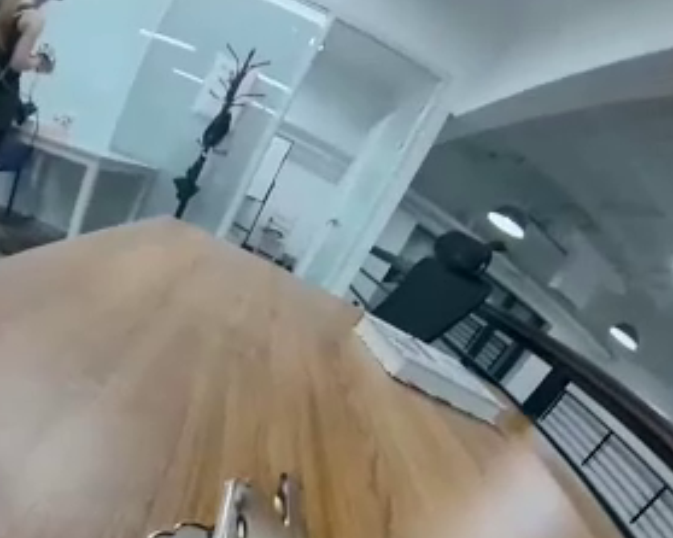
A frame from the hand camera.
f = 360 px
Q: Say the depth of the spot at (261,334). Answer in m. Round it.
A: 0.42 m.
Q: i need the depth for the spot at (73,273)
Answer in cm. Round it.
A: 30 cm.
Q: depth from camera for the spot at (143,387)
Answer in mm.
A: 208 mm.
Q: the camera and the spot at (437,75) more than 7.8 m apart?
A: No.
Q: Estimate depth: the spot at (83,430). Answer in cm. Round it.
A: 14 cm.
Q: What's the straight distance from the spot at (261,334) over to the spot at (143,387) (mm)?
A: 214 mm.
